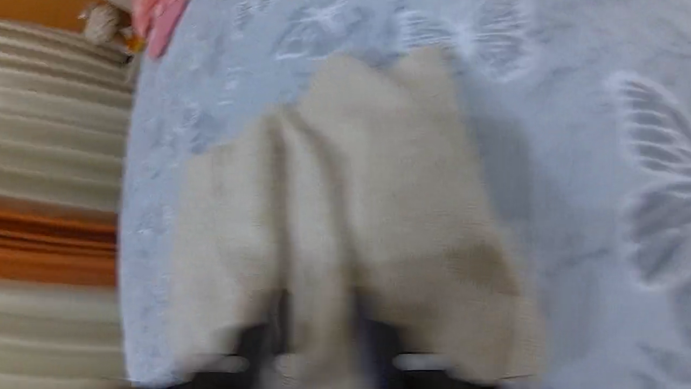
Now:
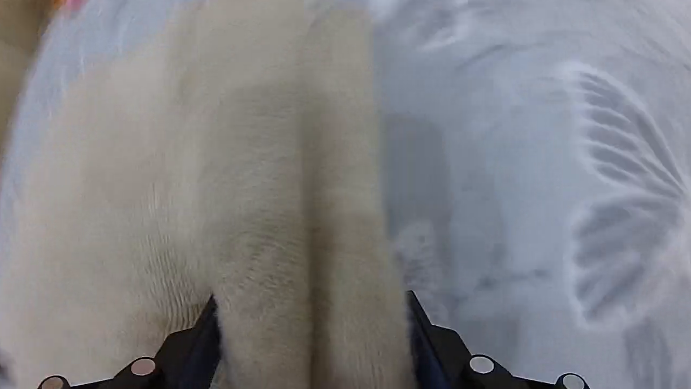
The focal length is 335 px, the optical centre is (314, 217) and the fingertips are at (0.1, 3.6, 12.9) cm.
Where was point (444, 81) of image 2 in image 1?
[520, 108]
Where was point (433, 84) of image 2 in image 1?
[511, 110]
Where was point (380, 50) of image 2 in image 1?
[468, 84]
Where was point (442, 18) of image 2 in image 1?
[510, 50]
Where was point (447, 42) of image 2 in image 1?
[517, 73]
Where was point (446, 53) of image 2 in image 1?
[517, 83]
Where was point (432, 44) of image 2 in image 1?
[506, 76]
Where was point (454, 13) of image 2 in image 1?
[518, 45]
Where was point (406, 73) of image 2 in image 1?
[490, 102]
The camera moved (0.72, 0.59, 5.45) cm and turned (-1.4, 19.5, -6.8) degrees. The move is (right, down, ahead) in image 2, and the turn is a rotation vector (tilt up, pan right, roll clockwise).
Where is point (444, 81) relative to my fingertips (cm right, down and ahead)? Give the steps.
In image 1: (520, 108)
Lens distortion: significant, but it mostly cancels in the depth
Without the rotation = (520, 108) rotated by (1.4, -19.5, 6.8) degrees = (397, 130)
Disparity in y = 130 − 81 = 49 px
Pixels from centre = 130 − 217 = -87 px
Depth = (focal length × move down − pixels from centre × move ahead) / disparity = (335 × 0.59 − (-87) × 5.45) / 49 = (197.65 − (-474.15)) / 49 = 671.8 / 49 = 13.7 cm
Right of the camera ≈ 6.0 cm
Down from the camera ≈ -6.3 cm
From the fingertips = (right, down, depth) − fingertips = (6.0, -6.3, 13.7) − (0.1, 3.6, 12.9) = (5.9, -9.9, 0.8) cm
Between the fingers? no
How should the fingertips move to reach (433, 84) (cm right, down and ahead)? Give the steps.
In image 1: (511, 110)
Lens distortion: significant, but it mostly cancels in the depth
Without the rotation = (511, 110) rotated by (1.4, -19.5, 6.8) degrees = (390, 130)
Disparity in y = 130 − 84 = 46 px
Pixels from centre = 130 − 217 = -87 px
Depth = (focal length × move down − pixels from centre × move ahead) / disparity = (335 × 0.59 − (-87) × 5.45) / 46 = (197.65 − (-474.15)) / 46 = 671.8 / 46 = 14.6 cm
Right of the camera ≈ 5.7 cm
Down from the camera ≈ -6.4 cm
From the fingertips = (right, down, depth) − fingertips = (5.7, -6.4, 14.6) − (0.1, 3.6, 12.9) = (5.6, -10.0, 1.7) cm
Between the fingers? no
